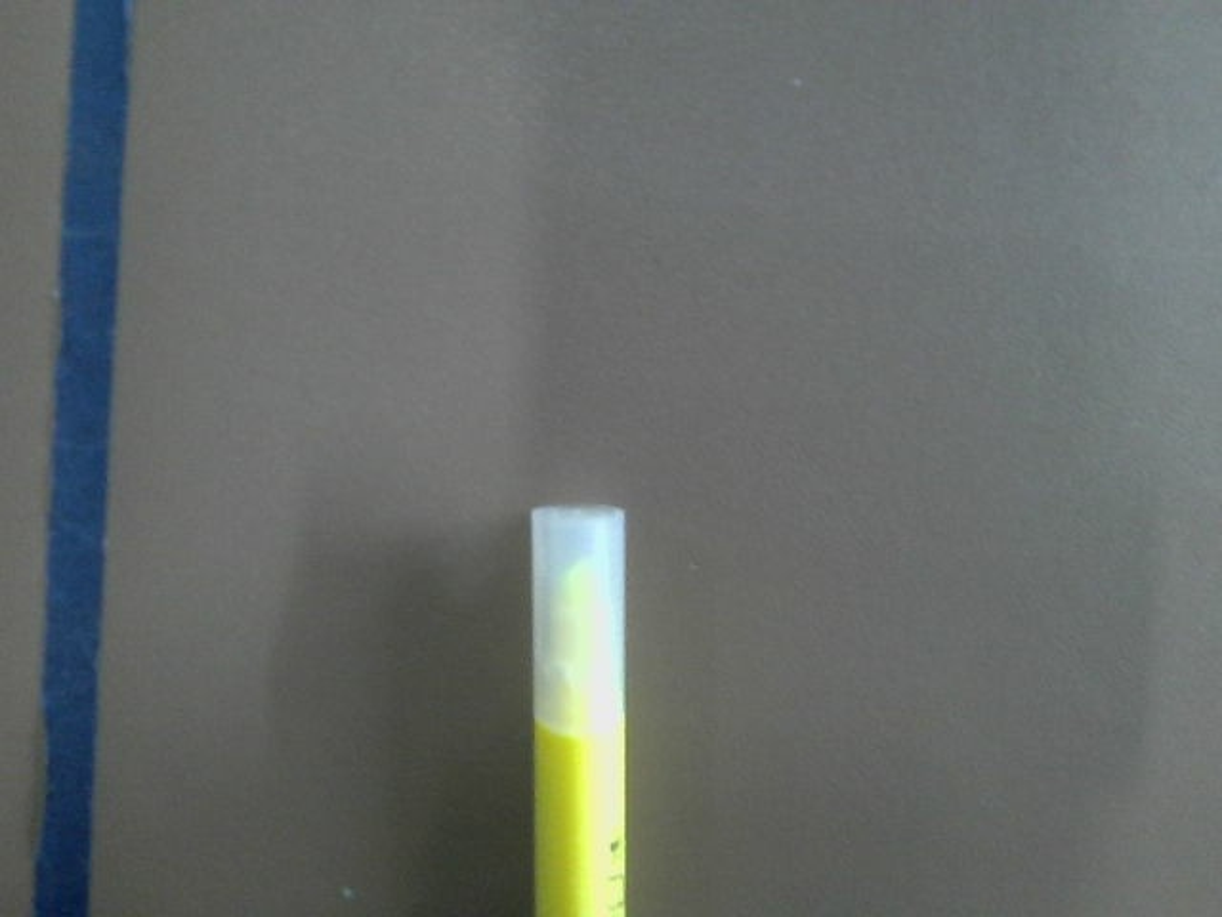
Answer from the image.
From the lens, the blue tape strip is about 15.1 centimetres away.
